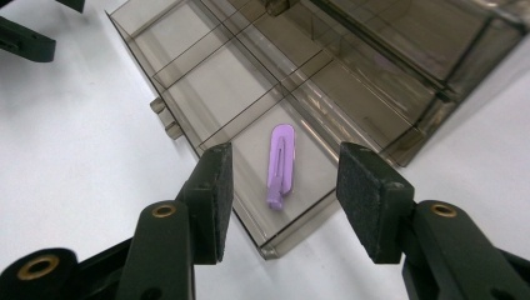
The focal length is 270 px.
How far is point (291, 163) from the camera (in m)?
0.16
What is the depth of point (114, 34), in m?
0.25
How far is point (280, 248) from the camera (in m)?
0.15
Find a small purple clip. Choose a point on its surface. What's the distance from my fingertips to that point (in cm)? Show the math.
Where the fingertips would meet: pixel (286, 165), depth ≈ 11.2 cm
Small purple clip: pixel (279, 164), depth ≈ 16.4 cm
Ahead = object depth - fingertip depth = 16.4 - 11.2 = 5.2 cm
Right of the fingertips ≈ 0.0 cm
Down from the fingertips ≈ 0.2 cm
Distance = √(ahead² + right² + down²) = √(5.2² + 0.0² + 0.2²) = 5.2 cm
